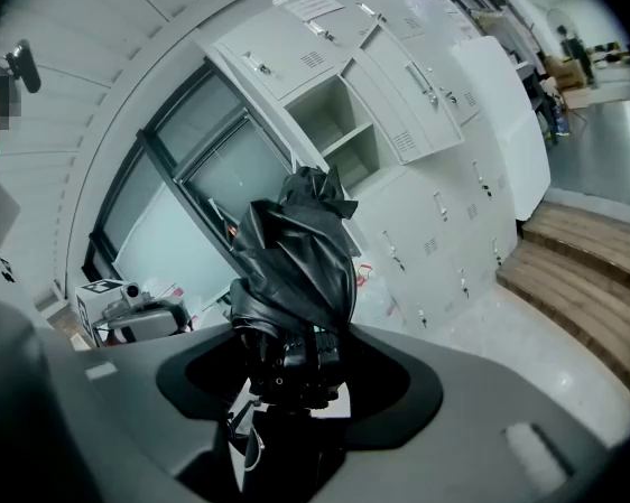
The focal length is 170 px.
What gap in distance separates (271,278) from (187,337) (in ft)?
0.182

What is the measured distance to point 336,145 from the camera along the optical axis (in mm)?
577

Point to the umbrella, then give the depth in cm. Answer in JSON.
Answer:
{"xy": [296, 259], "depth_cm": 9.9}

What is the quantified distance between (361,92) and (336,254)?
68.9 cm

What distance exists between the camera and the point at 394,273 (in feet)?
2.368

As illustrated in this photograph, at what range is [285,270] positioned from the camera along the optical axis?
0.321 ft

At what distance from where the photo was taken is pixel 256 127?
1083mm

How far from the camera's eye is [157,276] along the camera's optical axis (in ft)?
4.814

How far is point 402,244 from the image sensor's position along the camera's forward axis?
2.231 ft

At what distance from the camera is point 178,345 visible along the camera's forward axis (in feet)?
0.189

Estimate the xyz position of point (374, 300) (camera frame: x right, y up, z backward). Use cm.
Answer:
(34.9, -28.6, -95.0)

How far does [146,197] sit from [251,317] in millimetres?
2080

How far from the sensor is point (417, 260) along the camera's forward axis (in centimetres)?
70.8

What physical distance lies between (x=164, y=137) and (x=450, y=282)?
2643 mm

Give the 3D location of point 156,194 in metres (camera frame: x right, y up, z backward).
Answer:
(-1.535, 0.551, -1.198)

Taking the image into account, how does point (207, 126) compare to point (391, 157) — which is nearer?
point (391, 157)

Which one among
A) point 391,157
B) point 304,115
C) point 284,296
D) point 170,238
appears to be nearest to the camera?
point 284,296

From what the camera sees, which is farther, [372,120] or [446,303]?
[446,303]
